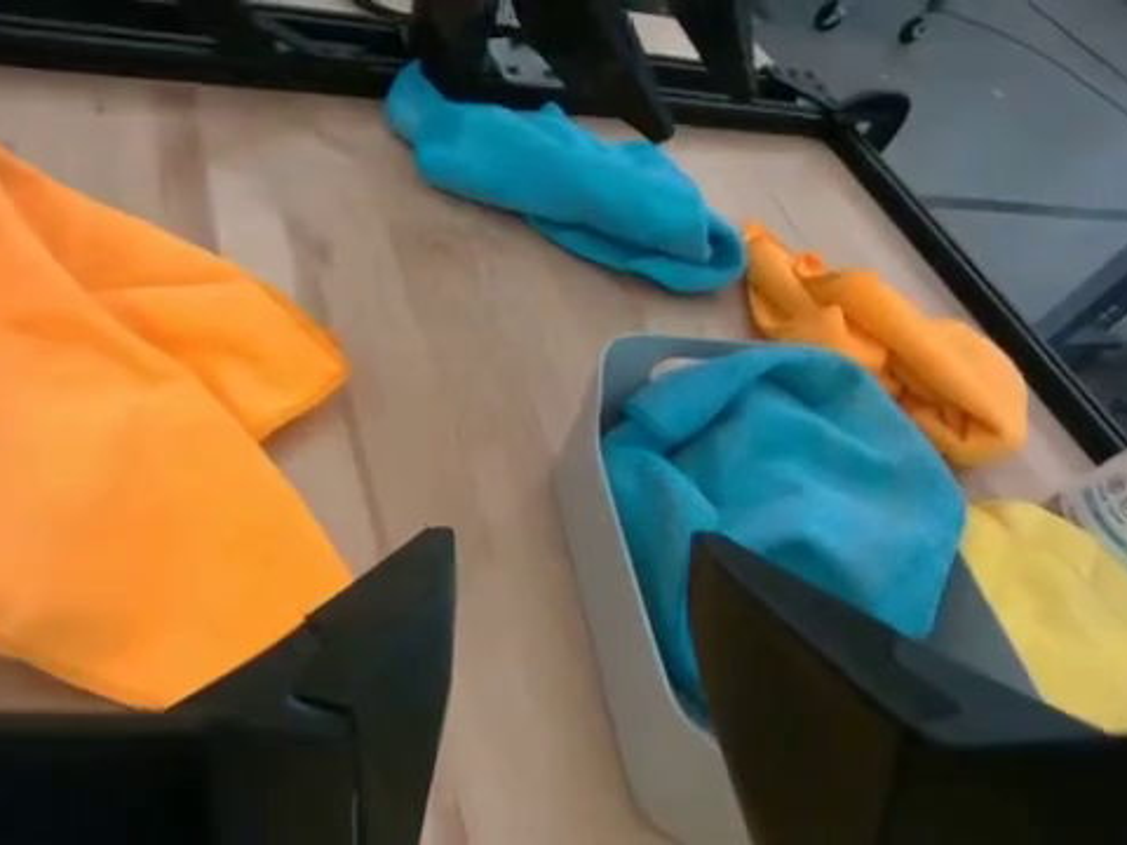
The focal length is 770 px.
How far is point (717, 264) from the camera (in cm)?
47.8
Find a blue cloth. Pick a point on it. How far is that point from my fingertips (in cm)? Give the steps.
Where the fingertips would meet: at (583, 557), depth ≈ 10.9 cm
Blue cloth: at (604, 195), depth ≈ 45.8 cm
Forward = object depth − fingertip depth = 45.8 − 10.9 = 34.9 cm
Right of the fingertips ≈ 4.7 cm
Down from the fingertips ≈ -15.7 cm
Total distance = √(forward² + right² + down²) = √(34.9² + 4.7² + (-15.7)²) = 38.6 cm
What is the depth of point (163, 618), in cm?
26.5
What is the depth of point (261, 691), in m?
0.062
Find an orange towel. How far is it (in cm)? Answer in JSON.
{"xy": [76, 364], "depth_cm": 29.9}
